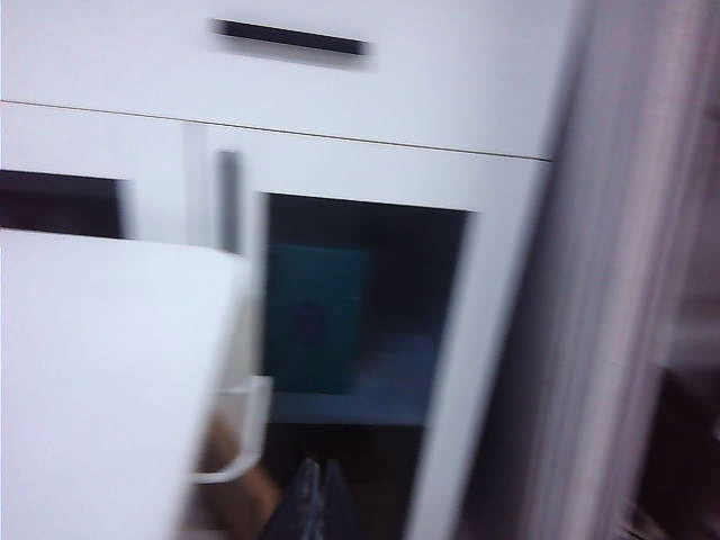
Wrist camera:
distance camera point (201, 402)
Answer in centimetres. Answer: 31.9 centimetres
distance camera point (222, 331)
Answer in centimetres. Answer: 39.4 centimetres
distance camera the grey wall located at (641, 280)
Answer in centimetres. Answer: 53.4 centimetres
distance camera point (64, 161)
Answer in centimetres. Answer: 54.3 centimetres
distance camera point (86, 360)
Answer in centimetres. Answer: 33.9 centimetres
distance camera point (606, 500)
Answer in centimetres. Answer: 65.1 centimetres
